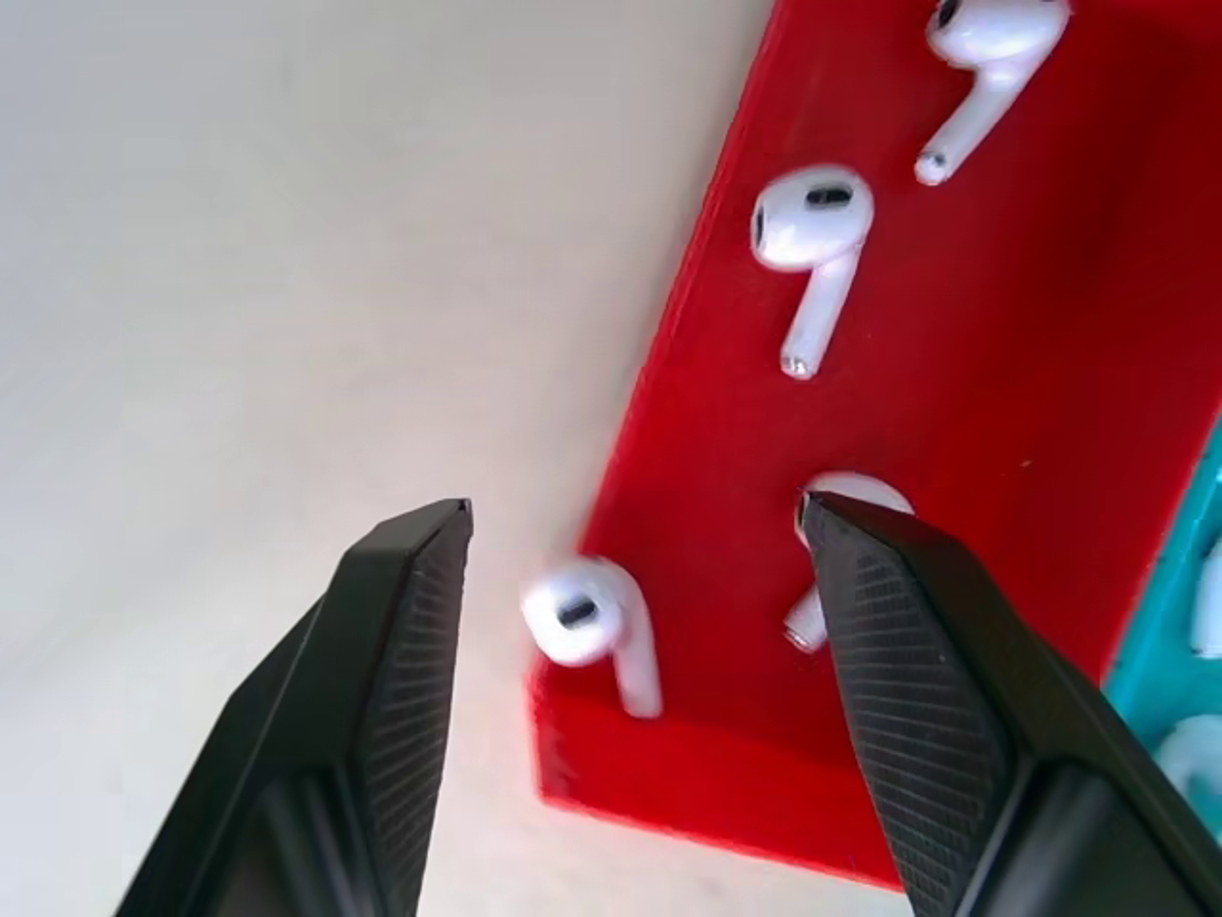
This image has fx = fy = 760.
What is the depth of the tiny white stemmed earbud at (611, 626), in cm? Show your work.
Real size ≈ 1.7 cm
Edges: (585, 664), (639, 587)
Size in pixels = sqrt((639 - 585)^2 + (664 - 587)^2) = 94 px
Depth = focal length * real size / size in pixels = 760 * 1.7 / 94 = 13.7 cm
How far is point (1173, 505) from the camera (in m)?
0.12
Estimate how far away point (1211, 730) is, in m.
0.16
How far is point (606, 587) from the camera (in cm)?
13.9
